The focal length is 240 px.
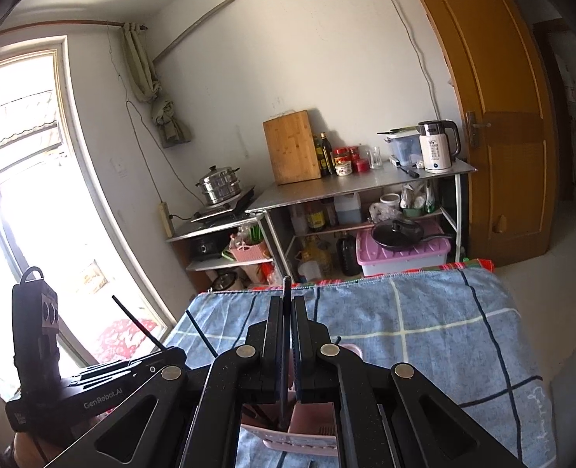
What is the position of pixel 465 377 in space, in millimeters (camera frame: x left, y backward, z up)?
(-259, -228, -203)

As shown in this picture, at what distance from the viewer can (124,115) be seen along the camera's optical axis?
1.156 m

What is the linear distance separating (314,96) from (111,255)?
1.651 m

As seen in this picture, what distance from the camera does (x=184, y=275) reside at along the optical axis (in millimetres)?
1573

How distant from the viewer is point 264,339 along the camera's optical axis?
8.7cm

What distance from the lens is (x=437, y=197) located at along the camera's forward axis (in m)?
1.278

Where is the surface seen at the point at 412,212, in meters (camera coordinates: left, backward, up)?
(-0.744, -1.297, 0.132)

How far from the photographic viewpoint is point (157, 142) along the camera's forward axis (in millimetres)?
1441

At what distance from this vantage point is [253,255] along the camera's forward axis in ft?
4.487

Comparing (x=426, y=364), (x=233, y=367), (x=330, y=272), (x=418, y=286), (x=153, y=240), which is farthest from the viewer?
(x=330, y=272)

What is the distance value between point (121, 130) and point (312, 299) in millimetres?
1516

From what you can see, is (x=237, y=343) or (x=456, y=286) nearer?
(x=456, y=286)

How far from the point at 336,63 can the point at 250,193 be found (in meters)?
1.007

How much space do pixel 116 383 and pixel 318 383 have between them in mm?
125

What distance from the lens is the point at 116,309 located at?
7.243 ft

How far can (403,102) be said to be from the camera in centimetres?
118.1

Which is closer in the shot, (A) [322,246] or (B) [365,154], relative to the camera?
(B) [365,154]
